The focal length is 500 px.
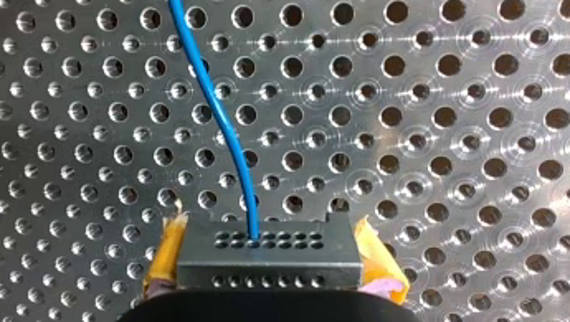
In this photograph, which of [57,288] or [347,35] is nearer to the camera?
[347,35]

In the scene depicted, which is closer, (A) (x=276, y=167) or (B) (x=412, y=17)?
(B) (x=412, y=17)

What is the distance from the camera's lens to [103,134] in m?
0.229

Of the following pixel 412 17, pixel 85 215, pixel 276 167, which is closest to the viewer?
pixel 412 17

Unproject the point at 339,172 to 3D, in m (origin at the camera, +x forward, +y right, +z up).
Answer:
(0.214, 0.023, -0.005)

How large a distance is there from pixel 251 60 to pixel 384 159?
6.9 cm

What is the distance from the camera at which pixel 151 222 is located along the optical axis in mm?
237

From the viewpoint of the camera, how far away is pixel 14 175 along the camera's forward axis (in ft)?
0.796

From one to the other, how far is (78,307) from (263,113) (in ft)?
0.485

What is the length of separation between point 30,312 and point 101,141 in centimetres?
11.3

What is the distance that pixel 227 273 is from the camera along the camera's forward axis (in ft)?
0.353

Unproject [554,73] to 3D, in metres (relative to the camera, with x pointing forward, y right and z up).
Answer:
(0.189, 0.099, 0.032)

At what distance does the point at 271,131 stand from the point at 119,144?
72 mm

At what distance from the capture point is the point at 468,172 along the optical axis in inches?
8.04

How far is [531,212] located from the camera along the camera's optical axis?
0.670ft

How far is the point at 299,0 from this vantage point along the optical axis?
19.7 cm

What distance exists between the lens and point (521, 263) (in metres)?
0.211

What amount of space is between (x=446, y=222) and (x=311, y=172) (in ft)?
0.197

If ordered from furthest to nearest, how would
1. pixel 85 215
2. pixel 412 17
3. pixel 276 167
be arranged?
pixel 85 215 → pixel 276 167 → pixel 412 17

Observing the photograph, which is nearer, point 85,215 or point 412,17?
point 412,17

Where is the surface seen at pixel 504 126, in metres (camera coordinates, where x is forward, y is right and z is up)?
(0.197, 0.085, 0.013)

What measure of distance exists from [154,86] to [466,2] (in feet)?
0.425

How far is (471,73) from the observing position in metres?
0.194
